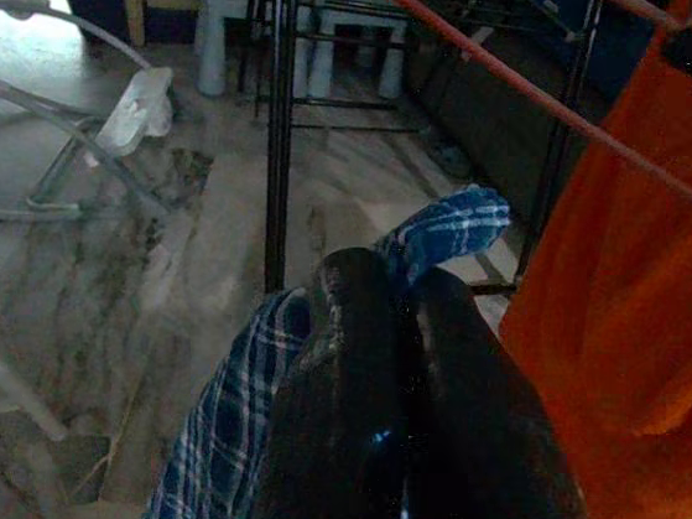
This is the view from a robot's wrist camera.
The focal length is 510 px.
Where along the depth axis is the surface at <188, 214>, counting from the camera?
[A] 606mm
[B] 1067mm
B

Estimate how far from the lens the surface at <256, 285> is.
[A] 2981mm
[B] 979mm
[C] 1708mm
B

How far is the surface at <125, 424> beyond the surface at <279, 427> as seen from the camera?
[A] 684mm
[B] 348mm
A

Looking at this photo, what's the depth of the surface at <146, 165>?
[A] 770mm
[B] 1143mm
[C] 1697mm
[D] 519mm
B

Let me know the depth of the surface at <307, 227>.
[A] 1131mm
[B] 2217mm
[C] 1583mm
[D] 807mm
A

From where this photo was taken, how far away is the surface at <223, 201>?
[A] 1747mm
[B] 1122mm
B

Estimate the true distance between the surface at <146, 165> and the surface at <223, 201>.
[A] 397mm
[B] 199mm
B

